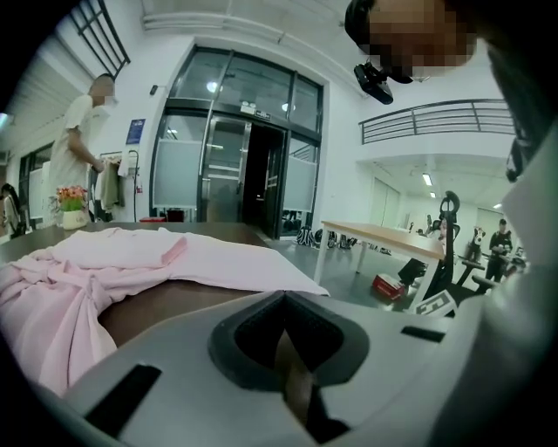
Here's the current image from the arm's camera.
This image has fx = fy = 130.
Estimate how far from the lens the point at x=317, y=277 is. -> I'd estimate 1.31 m.
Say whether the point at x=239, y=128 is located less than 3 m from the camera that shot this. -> Yes
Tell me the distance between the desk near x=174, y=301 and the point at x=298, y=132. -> It's about 3.36 m.
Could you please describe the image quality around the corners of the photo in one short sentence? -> The corners are dark from vignetting, as is common with a wide-angle fisheye lens.
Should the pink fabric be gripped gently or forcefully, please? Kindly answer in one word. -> Gently
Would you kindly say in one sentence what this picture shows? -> A wide-angle view from a gripper shows pink cloth lying on a dark table in a bright indoor workspace, with several people, a light wooden table and a glass doorway in the background.
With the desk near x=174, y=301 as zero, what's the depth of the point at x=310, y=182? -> 3.02 m more distance.
